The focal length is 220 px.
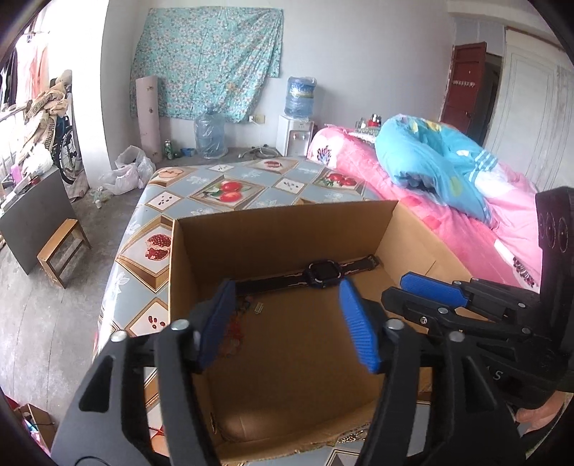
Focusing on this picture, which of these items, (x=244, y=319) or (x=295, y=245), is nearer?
(x=244, y=319)

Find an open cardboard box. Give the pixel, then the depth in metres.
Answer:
(273,229), 0.264 metres

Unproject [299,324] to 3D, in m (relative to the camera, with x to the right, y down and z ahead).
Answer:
(0.013, 0.119, 0.253)

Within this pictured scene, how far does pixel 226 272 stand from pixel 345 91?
88.39 inches

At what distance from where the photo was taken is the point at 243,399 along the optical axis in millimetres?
171

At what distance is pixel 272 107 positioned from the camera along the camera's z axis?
185.9 centimetres

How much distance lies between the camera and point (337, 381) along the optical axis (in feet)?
0.646

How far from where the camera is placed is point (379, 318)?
0.084 meters

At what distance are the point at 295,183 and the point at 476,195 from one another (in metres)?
0.505

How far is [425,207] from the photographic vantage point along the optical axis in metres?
0.461

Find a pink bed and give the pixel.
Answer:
(502, 215)

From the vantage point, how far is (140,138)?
1.519 m

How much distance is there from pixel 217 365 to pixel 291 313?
0.113 m

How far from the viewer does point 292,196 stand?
48.9 centimetres

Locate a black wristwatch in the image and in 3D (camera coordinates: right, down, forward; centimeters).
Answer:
(323,277), at (4.8, 6.8, 30.0)

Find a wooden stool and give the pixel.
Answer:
(61, 247)

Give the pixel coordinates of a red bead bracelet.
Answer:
[235,333]

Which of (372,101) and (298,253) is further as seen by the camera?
(372,101)

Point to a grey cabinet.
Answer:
(32, 219)

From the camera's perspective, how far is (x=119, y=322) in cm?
20.5

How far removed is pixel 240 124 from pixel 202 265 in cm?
195.5

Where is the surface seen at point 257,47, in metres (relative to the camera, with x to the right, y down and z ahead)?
(-0.274, -1.588, 1.433)
